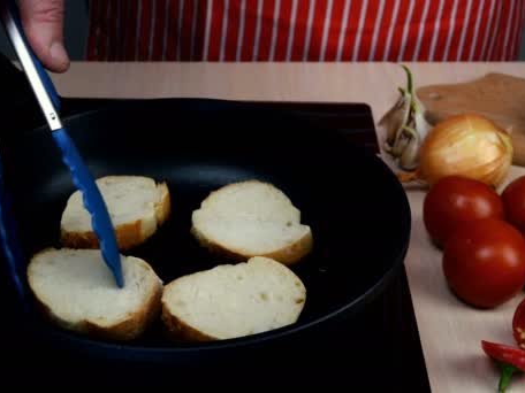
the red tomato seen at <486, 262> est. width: 0.057 m
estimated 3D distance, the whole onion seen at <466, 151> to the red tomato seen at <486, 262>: 0.134 m
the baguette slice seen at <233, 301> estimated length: 0.089 m
